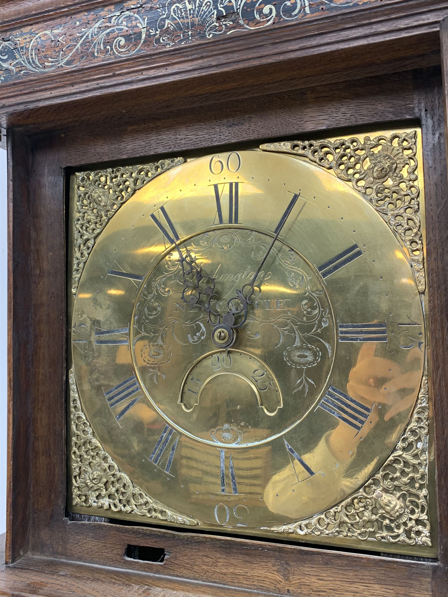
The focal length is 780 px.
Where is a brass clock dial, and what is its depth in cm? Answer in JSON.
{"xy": [249, 339], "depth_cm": 57.6}
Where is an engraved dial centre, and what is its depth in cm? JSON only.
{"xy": [254, 343], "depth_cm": 57.5}
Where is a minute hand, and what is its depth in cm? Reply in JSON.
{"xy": [252, 282], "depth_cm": 57.3}
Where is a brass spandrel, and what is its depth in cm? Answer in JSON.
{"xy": [105, 203], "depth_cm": 62.6}
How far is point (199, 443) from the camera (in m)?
0.580
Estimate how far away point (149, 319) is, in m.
0.602
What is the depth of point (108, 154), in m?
0.620
